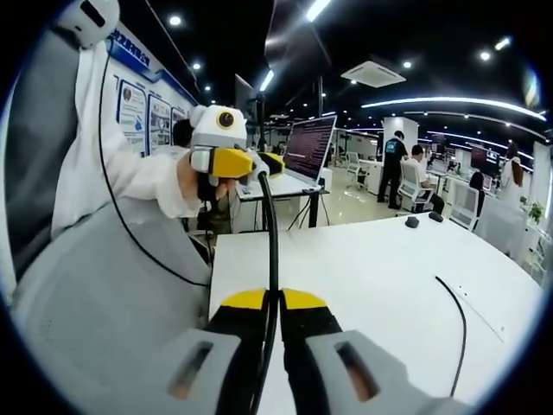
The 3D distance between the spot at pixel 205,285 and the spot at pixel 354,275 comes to 0.35 meters.
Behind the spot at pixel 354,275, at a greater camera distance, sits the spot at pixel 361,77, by 2.06 meters.
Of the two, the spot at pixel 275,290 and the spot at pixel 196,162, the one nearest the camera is the spot at pixel 275,290.
